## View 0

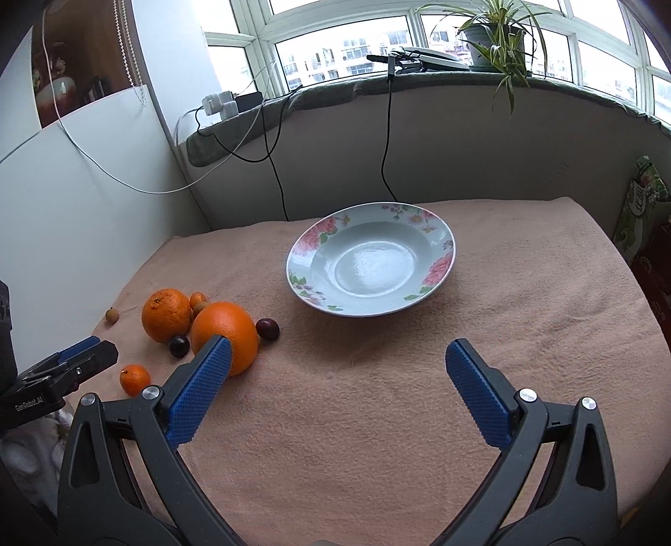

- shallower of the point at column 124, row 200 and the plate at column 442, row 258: The plate at column 442, row 258.
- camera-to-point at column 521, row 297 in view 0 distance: 20.3 centimeters.
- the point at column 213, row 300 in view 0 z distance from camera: 31.6 centimeters.
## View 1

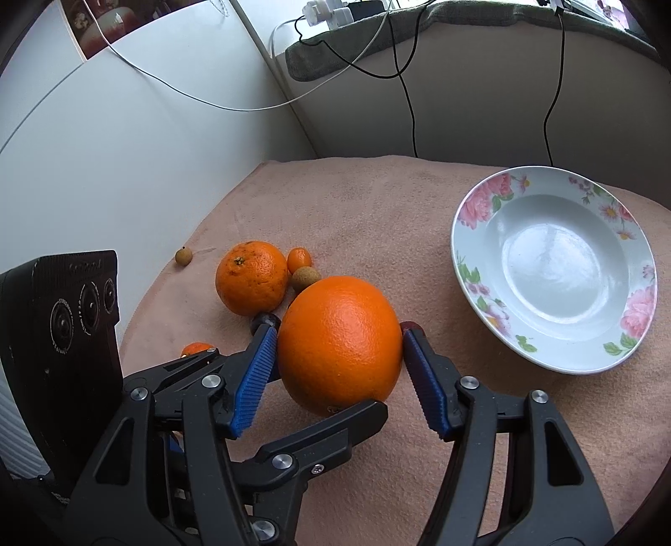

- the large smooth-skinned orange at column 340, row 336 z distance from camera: 10.3 centimeters.
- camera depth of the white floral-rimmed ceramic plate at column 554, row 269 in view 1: 14.6 centimeters.
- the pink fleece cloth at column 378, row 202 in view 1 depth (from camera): 26.8 centimeters.
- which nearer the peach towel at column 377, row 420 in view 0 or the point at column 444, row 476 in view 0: The point at column 444, row 476 in view 0.
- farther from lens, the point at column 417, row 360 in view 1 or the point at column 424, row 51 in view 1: The point at column 424, row 51 in view 1.
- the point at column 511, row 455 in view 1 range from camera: 5.5 centimeters.
